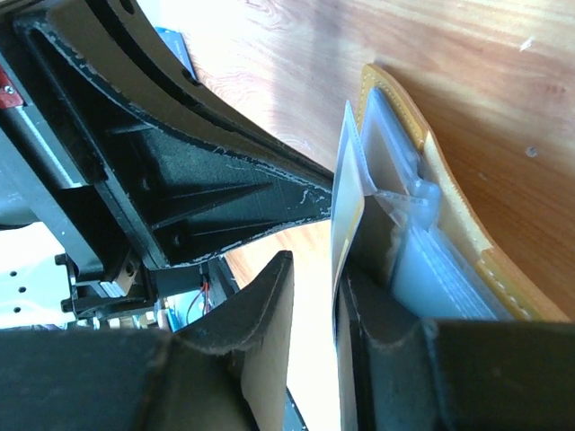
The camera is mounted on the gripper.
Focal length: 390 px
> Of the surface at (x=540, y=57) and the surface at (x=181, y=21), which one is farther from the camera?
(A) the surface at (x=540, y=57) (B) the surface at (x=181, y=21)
(B)
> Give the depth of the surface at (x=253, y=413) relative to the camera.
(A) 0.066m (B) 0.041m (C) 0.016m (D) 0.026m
(A)
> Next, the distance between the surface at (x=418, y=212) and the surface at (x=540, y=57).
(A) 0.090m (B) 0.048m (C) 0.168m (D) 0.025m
(B)
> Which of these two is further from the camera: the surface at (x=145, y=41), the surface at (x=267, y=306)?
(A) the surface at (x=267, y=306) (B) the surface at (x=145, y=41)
(B)
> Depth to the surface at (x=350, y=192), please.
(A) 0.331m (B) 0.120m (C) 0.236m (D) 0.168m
(B)
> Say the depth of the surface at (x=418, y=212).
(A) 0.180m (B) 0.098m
(B)
